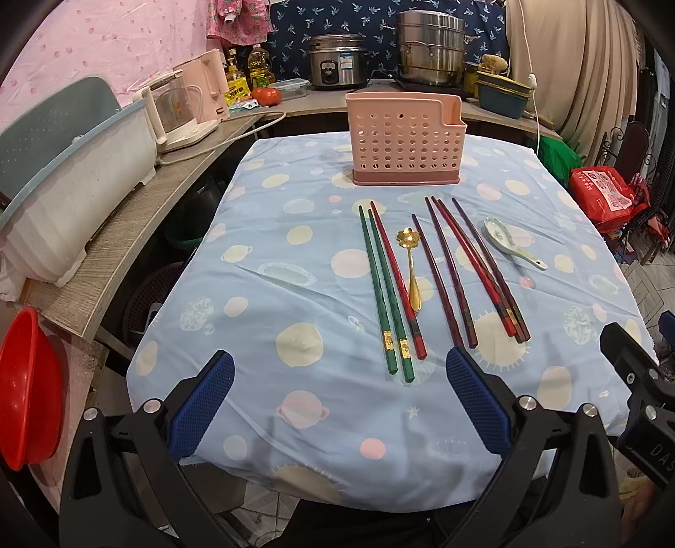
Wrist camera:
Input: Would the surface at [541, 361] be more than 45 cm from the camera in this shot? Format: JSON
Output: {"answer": false}
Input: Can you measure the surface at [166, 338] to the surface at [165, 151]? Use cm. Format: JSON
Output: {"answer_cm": 55.9}
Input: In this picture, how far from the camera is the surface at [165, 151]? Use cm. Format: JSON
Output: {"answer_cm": 53.2}
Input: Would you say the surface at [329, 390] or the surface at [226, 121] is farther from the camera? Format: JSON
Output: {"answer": "surface at [226, 121]"}
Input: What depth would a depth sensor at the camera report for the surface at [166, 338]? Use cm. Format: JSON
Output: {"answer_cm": 25.5}
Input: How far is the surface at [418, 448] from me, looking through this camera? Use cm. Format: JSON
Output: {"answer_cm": 16.5}
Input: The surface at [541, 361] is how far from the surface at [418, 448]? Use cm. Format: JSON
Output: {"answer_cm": 15.1}
